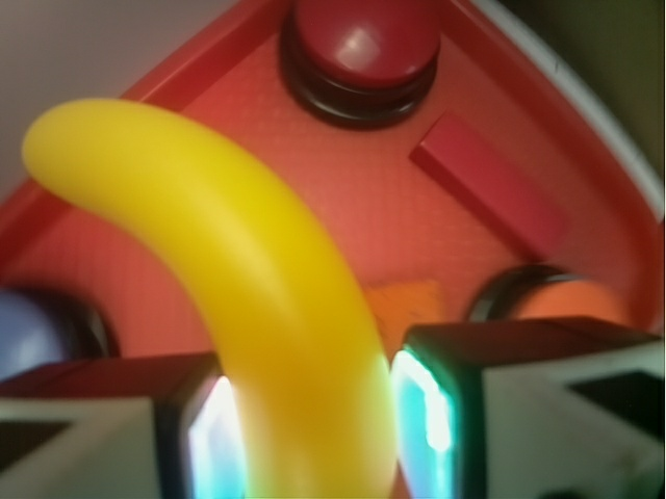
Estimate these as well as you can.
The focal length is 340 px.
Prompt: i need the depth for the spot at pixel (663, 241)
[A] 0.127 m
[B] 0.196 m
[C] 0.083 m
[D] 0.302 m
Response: [B]

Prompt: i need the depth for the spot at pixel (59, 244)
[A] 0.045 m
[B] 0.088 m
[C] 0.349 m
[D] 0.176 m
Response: [D]

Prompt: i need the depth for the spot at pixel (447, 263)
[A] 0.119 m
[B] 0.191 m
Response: [B]

